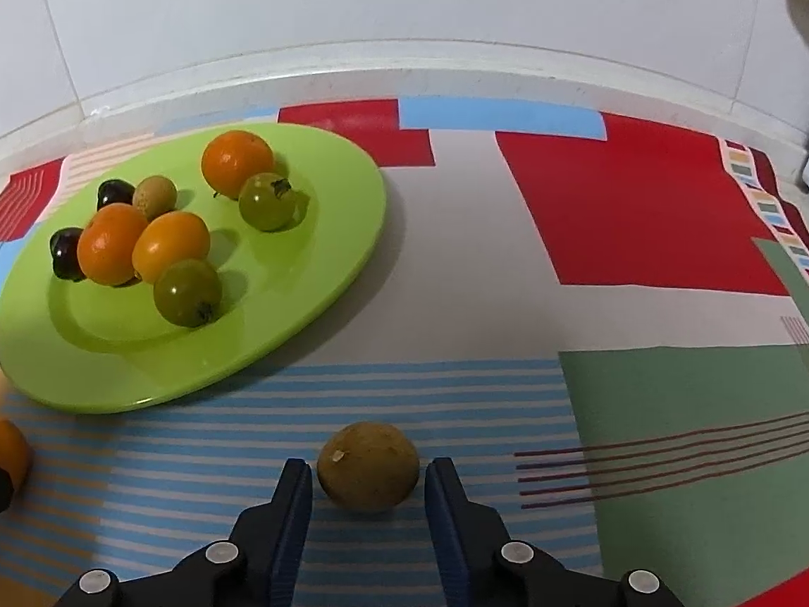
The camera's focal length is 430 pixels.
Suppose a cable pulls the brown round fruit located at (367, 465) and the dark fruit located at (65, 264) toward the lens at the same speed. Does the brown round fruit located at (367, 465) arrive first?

yes

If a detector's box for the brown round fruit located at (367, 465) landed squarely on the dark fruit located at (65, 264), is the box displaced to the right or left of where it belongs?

left

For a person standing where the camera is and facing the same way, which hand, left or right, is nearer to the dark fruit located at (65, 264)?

left

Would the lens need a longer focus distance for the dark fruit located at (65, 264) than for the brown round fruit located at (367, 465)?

yes

